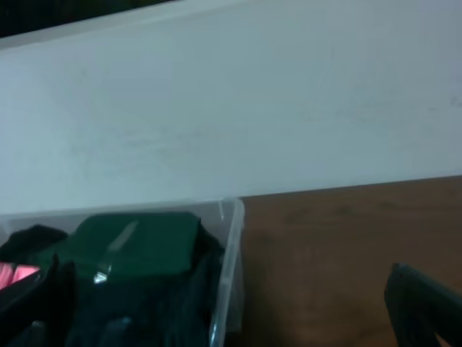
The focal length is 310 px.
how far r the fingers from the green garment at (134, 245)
Around 255 mm, I'd say.
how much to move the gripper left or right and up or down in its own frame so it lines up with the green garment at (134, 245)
It's 102 mm to the left and 133 mm down.
